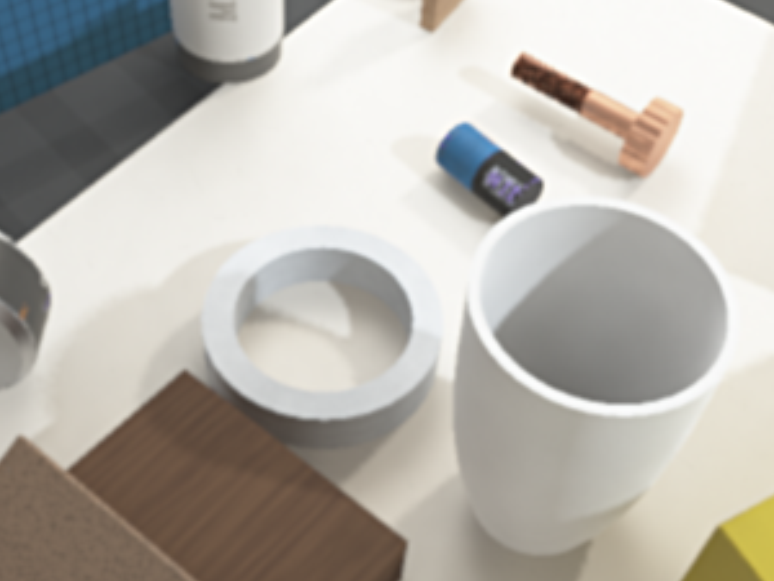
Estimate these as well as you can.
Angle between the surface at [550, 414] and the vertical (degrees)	1
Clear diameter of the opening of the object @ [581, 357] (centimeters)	8.1
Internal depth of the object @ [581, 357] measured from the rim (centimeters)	12.7
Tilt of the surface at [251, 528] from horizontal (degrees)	0
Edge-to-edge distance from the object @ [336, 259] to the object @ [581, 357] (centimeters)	2.7
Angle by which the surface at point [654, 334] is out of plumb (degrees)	3
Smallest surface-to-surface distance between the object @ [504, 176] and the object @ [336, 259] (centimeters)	6.0
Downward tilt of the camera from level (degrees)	52
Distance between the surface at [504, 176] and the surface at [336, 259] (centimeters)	9.1
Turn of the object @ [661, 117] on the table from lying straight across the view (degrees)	37
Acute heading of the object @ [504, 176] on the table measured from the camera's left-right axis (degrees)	47
